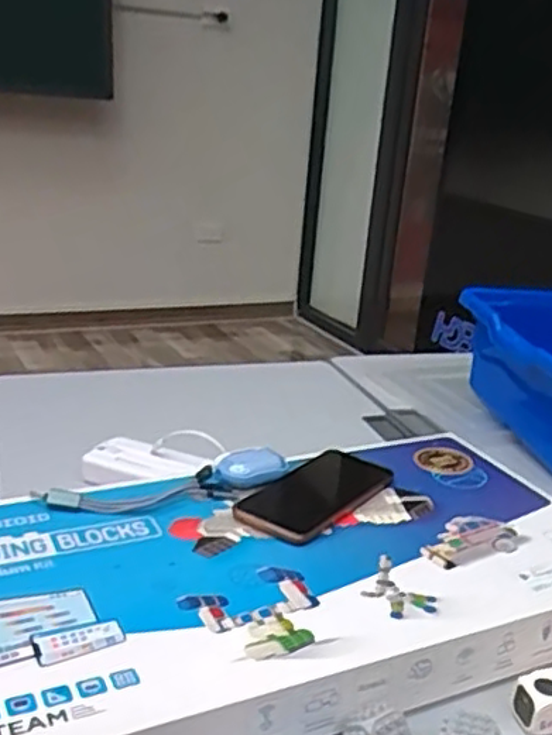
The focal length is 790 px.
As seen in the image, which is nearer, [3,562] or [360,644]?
[360,644]

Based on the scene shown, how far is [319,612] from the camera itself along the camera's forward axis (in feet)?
1.773

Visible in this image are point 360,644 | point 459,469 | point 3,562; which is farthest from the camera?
point 459,469

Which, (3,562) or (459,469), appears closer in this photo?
(3,562)

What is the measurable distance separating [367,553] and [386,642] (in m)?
0.113

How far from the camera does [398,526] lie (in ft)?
2.176

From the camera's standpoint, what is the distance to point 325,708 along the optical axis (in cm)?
48.1

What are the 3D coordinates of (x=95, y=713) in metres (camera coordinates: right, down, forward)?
(-0.104, 0.200, 0.435)

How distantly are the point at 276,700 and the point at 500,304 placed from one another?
2.422 ft

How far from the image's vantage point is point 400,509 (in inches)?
27.41

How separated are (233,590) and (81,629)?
11.2cm

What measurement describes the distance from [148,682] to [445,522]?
1.030 ft

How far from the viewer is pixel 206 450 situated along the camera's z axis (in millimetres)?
819

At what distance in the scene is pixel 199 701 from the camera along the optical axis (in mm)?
444

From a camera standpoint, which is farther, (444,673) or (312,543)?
(312,543)

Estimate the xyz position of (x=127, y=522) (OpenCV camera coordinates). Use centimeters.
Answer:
(-12.1, 12.9, 64.0)

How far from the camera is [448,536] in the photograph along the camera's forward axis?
651mm

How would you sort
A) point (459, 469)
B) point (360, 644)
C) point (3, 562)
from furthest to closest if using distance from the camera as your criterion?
point (459, 469) > point (3, 562) > point (360, 644)

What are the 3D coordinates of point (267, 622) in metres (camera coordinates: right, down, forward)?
(-0.006, 0.177, 0.524)

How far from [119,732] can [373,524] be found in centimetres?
30.9

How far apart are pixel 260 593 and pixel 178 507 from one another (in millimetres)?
136

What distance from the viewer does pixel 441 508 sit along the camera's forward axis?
2.299 feet

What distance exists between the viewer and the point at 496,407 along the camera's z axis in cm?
110.8
